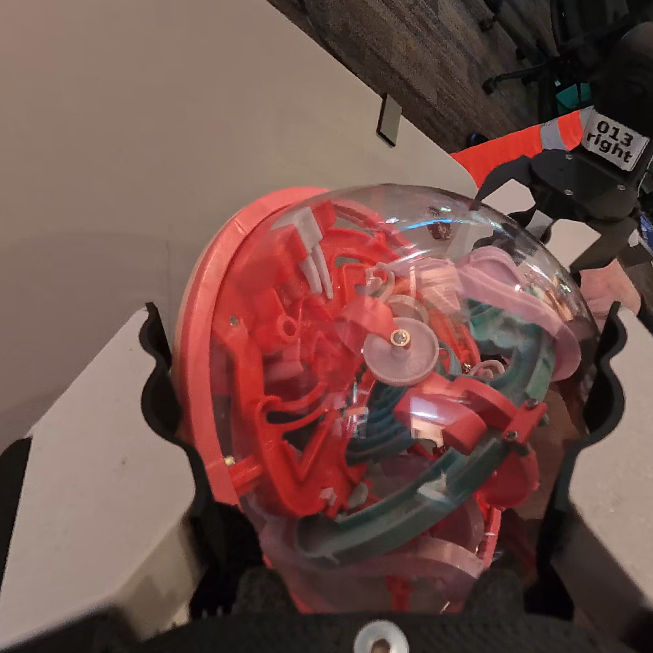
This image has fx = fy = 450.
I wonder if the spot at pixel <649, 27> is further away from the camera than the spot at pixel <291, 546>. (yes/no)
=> Yes.
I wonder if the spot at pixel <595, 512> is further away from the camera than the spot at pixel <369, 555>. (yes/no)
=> No.
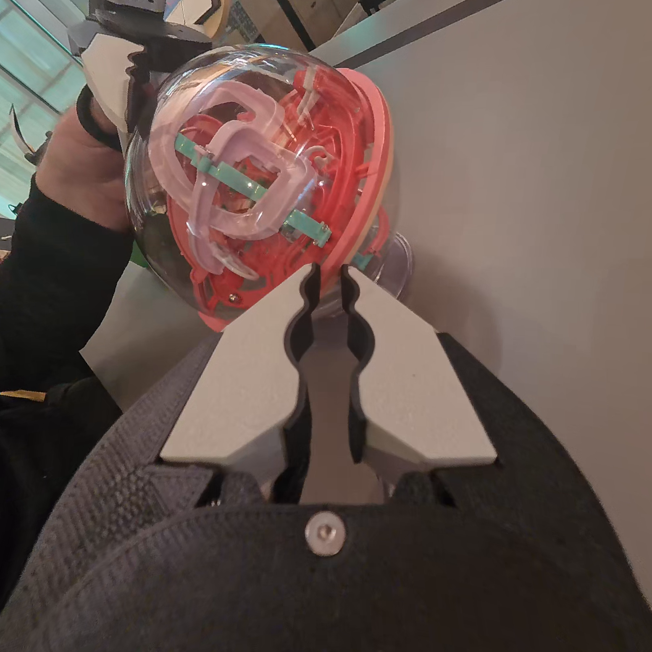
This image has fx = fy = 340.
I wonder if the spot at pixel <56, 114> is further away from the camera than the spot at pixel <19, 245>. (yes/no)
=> Yes.
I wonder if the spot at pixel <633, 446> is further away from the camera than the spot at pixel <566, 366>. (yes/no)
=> No.
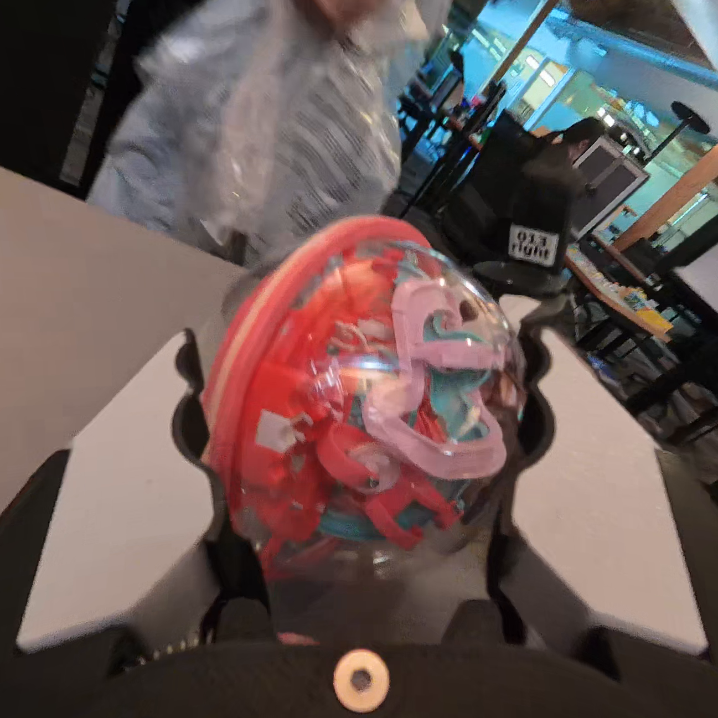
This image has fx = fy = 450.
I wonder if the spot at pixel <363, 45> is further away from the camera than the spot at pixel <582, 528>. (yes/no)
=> Yes.
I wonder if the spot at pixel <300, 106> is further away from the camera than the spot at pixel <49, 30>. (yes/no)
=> No.
